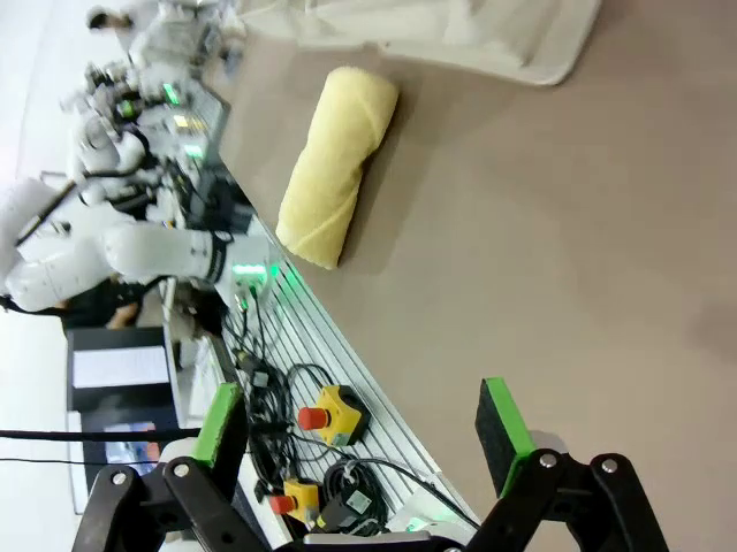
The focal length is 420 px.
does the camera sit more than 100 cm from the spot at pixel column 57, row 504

Yep

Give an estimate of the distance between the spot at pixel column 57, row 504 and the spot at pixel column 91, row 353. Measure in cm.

170.9 cm

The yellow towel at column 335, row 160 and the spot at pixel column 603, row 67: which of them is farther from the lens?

The yellow towel at column 335, row 160

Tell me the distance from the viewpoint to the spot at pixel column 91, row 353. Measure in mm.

1073 mm

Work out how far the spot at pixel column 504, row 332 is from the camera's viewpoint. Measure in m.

0.306 m

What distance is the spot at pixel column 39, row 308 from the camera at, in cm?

70.5 cm

